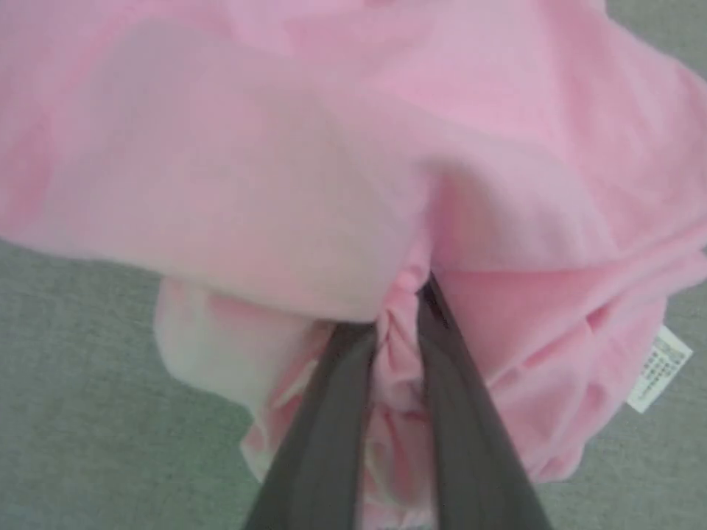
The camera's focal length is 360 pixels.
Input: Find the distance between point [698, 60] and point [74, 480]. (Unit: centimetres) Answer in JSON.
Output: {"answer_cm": 27}
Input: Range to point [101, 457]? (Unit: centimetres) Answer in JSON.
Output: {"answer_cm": 12}
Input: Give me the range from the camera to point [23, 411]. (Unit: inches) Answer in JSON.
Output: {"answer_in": 5}
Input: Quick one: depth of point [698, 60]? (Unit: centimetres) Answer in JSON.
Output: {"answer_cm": 12}
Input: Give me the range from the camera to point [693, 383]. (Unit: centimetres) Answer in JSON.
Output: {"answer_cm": 11}
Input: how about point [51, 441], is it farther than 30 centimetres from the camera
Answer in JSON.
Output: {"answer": false}
